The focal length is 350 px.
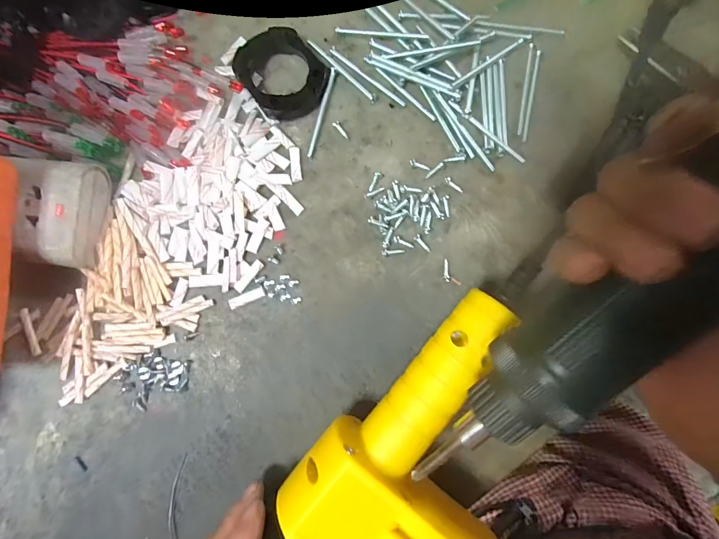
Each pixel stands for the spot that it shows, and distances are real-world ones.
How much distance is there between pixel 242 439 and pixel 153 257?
0.126 m

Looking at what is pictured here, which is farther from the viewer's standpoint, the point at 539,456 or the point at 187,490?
the point at 539,456

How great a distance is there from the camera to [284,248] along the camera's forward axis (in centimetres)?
22.6

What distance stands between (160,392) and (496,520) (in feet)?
0.903

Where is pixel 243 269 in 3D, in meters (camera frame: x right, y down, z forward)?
(-0.074, 0.000, 0.222)

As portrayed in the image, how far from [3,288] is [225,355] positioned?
4.83 inches

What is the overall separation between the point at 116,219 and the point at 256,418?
0.509 ft

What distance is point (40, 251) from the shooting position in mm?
204

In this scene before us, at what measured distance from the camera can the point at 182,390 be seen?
21.7 cm

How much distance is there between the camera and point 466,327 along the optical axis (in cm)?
17.4

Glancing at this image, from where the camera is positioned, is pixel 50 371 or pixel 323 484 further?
pixel 50 371

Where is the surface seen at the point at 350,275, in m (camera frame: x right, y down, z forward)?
(-0.006, 0.004, 0.223)

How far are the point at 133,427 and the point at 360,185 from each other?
0.208 m

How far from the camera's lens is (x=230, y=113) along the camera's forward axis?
0.763 feet

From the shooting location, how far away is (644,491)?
290mm

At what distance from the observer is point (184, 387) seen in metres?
0.217

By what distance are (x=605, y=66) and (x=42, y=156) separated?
0.364m

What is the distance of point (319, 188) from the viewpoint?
0.230 m

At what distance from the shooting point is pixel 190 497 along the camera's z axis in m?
0.213

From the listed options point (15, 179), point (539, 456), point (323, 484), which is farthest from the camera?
point (539, 456)

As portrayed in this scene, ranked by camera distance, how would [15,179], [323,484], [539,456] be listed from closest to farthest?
[323,484], [15,179], [539,456]

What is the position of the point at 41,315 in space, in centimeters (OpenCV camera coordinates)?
(-20.3, 3.0, 22.4)
